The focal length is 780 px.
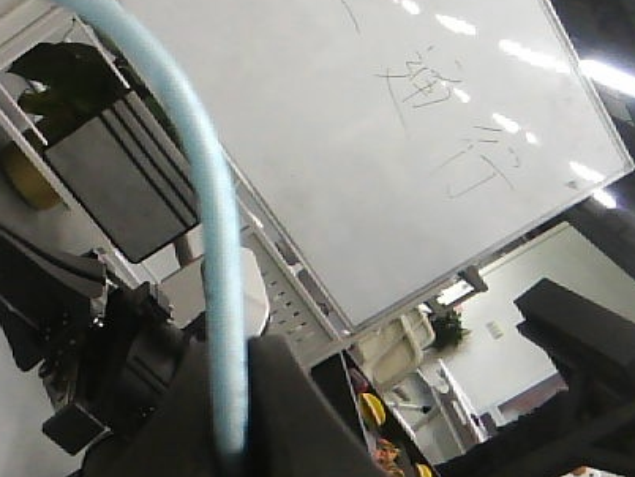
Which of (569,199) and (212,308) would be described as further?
(569,199)

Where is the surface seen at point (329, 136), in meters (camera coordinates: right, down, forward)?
(0.032, -0.273, 2.098)

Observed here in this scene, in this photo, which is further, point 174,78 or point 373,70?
point 373,70

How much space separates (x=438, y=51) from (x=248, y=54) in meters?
0.490

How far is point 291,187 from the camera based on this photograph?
211.9cm

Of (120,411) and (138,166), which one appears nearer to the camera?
(120,411)

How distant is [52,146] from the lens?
6.322 feet

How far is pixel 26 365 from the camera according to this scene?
386mm

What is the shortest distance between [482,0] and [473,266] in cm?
70.6

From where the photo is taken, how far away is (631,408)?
1.508 metres

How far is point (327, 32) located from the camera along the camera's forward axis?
6.589ft

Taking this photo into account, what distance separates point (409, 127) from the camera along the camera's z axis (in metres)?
2.111

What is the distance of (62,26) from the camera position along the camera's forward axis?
7.248 ft

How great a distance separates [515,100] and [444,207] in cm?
33.9

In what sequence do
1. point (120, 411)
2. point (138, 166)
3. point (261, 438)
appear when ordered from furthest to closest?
1. point (138, 166)
2. point (120, 411)
3. point (261, 438)

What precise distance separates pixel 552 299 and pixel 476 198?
0.465 meters

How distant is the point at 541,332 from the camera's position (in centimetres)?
179.0

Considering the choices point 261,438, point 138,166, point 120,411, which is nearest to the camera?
point 261,438

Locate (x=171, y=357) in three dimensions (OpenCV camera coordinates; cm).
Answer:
(-7.6, 6.2, 40.1)

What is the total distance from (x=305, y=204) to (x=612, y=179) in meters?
0.802

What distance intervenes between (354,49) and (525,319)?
792mm

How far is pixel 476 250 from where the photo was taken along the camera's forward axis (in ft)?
7.351

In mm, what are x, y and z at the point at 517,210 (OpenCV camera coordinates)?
(537, -76, 2187)
